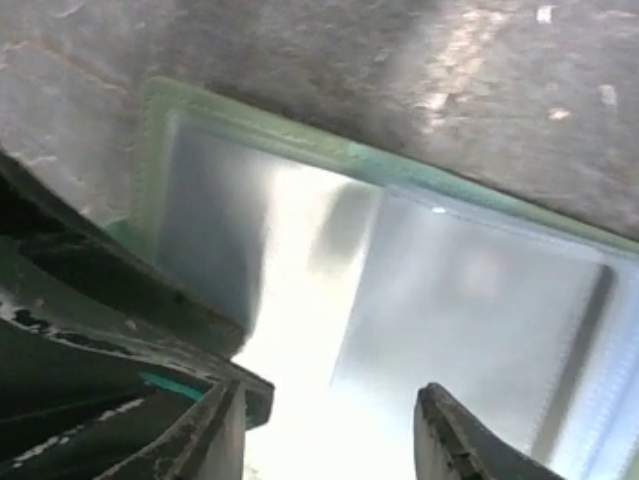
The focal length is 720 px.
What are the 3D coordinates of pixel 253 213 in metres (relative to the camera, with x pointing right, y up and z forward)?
(-0.018, 0.007, 0.201)

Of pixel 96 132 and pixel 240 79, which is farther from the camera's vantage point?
pixel 96 132

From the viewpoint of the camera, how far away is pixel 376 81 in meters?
0.180

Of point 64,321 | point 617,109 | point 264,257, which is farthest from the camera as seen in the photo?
point 264,257

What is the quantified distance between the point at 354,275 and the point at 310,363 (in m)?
0.030

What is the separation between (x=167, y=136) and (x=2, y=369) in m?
0.091

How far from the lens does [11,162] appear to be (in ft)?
0.526

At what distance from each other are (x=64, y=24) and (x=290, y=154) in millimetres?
83

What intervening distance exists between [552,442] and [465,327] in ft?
0.117

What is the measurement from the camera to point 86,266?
0.552ft

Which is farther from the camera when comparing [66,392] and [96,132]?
[96,132]

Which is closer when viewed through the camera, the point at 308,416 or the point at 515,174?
the point at 515,174

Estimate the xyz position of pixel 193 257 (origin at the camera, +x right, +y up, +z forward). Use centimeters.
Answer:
(-3.7, -0.5, 21.3)

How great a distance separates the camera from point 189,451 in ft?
0.343

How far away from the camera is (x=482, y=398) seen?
178 millimetres

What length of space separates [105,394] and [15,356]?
2.3 centimetres

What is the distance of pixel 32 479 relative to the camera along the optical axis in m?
0.154

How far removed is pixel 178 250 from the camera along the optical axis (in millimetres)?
215

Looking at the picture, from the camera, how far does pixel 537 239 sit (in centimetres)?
16.8

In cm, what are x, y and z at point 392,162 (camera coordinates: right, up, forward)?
(1.8, 1.9, 18.1)

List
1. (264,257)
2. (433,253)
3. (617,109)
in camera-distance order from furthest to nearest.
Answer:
(264,257) → (433,253) → (617,109)

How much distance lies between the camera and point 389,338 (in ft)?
0.616

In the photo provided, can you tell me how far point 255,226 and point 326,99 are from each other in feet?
0.132
